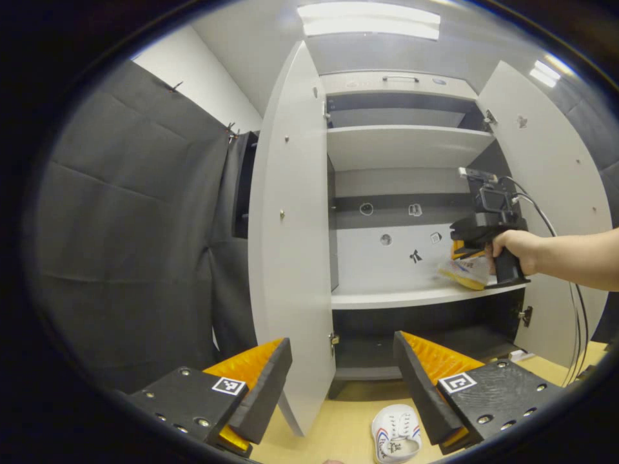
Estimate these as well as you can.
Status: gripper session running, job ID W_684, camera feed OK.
1. Between the white shoe cabinet at (409, 147) and pixel (331, 118), which is further from where the shot was taken?
pixel (331, 118)
2. distance camera pixel (502, 242)
(Unit: centimeters) Round it. Digits only.
23
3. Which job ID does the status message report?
Job ID W_684
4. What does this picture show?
A fisheye view past two orange-and-black gripper jaws shows a white cabinet with shelves, a white shoe on the floor, and a person's hand holding another gripper device near a shelf.
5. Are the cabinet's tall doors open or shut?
The tall doors are open.
